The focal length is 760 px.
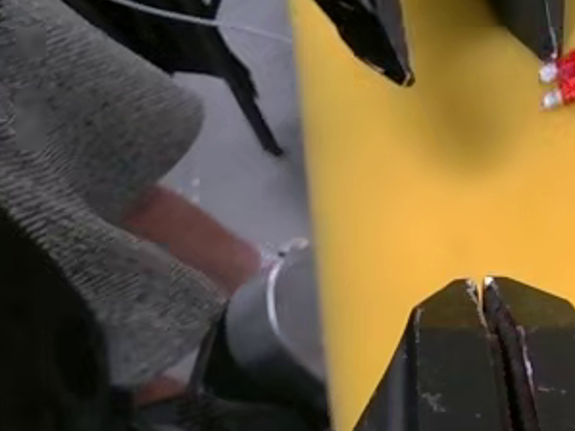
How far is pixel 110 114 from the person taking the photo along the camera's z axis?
758 mm

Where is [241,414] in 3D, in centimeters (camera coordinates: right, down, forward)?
(-2.1, 9.3, 36.0)

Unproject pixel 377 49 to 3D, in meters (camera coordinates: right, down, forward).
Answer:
(0.026, -0.048, 0.216)

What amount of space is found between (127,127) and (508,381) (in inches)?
28.84

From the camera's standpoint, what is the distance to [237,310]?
429 mm

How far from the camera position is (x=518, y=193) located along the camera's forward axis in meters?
0.219

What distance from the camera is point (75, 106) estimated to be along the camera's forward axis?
729 millimetres

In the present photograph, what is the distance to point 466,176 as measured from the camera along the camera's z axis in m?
0.233

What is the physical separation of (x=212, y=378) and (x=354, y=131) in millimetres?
203

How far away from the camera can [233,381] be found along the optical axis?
0.419 m

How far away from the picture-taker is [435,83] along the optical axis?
25.8 centimetres

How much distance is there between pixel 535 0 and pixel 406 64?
0.194ft

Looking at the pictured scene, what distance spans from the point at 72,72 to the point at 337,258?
0.539 metres

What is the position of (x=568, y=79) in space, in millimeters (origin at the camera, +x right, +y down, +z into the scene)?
(87, -42, 224)

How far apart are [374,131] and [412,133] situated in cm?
1.6

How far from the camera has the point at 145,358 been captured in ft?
2.325

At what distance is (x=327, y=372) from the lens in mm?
233

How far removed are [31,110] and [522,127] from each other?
55.6cm

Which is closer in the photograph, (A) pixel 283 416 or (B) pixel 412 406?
(B) pixel 412 406
